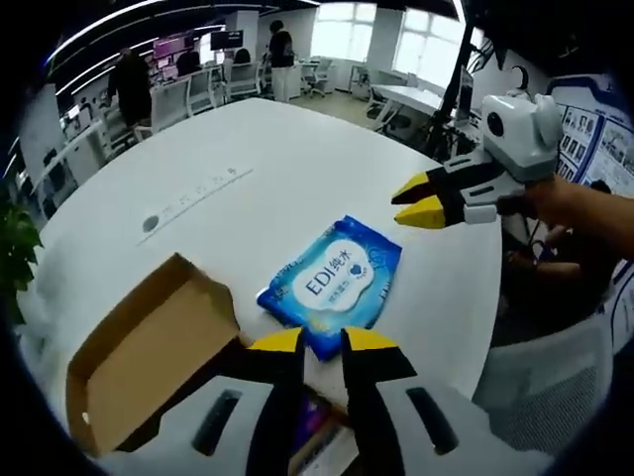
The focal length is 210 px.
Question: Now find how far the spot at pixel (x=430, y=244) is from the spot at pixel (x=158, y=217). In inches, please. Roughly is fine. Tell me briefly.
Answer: My estimate is 20 inches.

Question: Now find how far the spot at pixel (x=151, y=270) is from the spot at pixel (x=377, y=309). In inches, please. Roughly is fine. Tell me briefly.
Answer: My estimate is 13 inches.

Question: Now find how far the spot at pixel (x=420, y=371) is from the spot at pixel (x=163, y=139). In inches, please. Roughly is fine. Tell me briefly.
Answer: My estimate is 37 inches.

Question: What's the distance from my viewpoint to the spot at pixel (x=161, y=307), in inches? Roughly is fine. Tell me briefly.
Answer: Roughly 8 inches from the viewpoint.

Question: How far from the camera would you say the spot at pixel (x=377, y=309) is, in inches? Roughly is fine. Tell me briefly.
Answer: 9 inches or so.

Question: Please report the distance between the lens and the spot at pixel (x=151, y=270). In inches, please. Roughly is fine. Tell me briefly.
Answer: Roughly 10 inches from the viewpoint.

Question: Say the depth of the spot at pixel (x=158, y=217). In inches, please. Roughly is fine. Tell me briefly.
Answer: 12 inches.

